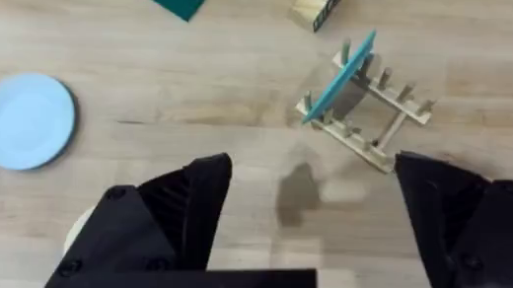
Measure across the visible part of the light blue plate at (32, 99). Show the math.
Physical size ~ 11.5 cm
Opposite edges: (33, 73), (33, 168)
Size in the image = 168 - 73 = 95 px
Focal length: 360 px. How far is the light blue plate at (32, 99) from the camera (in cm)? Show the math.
Depth = focal length * physical size / size in the image = 360 * 11.5 / 95 = 43.6 cm
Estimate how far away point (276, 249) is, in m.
0.392
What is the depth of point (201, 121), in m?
0.419
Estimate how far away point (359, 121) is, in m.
0.413
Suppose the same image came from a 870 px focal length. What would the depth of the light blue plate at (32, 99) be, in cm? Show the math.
Depth = focal length * physical size / size in the image = 870 * 11.5 / 95 = 105.3 cm
